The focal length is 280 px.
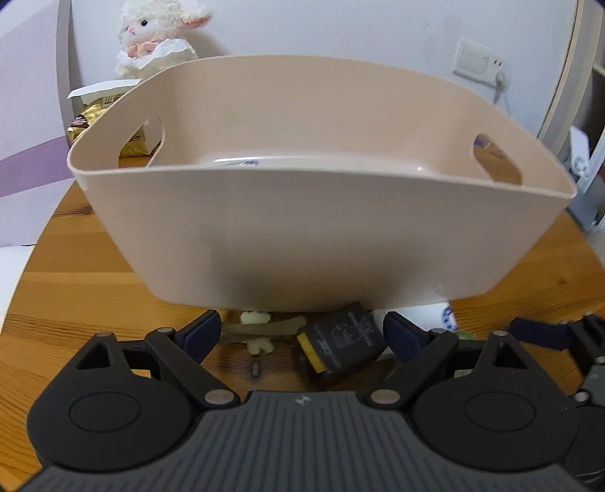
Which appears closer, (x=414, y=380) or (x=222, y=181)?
(x=414, y=380)

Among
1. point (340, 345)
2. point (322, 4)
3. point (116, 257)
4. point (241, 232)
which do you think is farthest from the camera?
point (322, 4)

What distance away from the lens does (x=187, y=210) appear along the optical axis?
10.0 cm

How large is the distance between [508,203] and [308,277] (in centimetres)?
10.3

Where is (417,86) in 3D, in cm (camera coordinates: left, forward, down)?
(-11.7, 24.1, -16.5)

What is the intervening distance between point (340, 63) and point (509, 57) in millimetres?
572

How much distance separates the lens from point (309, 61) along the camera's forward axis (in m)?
0.227

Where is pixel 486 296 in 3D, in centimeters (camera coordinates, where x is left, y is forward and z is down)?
(-15.5, 20.1, 4.3)

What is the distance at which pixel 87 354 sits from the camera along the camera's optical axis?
0.069 meters

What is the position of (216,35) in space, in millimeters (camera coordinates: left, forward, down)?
(157, 386, -380)

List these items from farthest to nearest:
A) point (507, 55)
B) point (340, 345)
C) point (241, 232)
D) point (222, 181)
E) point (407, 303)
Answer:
1. point (507, 55)
2. point (407, 303)
3. point (340, 345)
4. point (241, 232)
5. point (222, 181)

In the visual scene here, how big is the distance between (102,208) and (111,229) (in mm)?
16

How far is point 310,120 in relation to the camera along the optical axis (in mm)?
271

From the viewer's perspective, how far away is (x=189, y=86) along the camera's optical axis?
220 millimetres

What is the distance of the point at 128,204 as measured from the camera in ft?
0.319

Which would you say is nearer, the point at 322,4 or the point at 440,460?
the point at 440,460

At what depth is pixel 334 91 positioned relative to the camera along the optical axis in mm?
250

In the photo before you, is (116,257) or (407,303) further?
(116,257)

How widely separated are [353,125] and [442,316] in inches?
8.23

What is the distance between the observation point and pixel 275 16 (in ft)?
1.233

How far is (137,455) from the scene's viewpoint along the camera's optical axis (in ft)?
0.117

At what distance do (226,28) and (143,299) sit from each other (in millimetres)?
472

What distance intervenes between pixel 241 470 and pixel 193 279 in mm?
119
